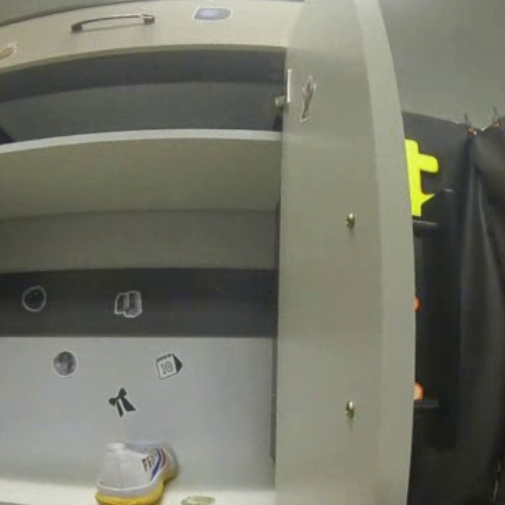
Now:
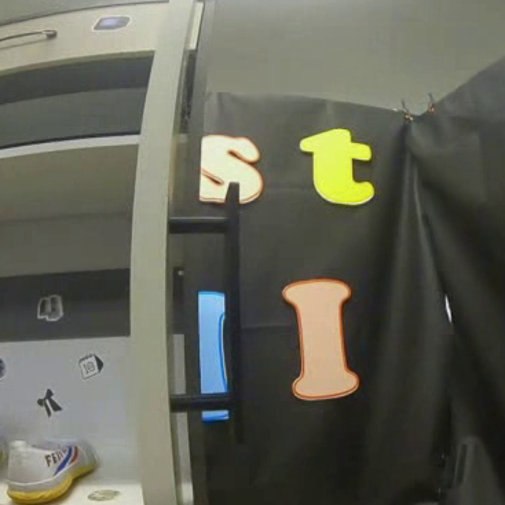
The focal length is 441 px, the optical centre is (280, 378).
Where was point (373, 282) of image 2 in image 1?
[439, 295]
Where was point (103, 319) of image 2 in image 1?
[185, 319]
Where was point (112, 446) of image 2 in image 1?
[191, 450]
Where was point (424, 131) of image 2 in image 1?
[489, 146]
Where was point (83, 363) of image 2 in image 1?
[160, 363]
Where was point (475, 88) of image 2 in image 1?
out of view
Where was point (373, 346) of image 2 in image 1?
[438, 358]
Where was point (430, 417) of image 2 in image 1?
[489, 430]
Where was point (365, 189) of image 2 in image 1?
[432, 201]
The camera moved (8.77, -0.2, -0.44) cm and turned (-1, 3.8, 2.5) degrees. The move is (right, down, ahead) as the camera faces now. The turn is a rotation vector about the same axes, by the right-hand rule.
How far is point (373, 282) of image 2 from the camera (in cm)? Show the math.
Same point in image 1: (439, 295)
Lens distortion: too large to triangulate
Depth ≈ 104.8 cm
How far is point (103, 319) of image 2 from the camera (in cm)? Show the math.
Same point in image 1: (185, 319)
Lens distortion: too large to triangulate
Depth ≈ 67.0 cm
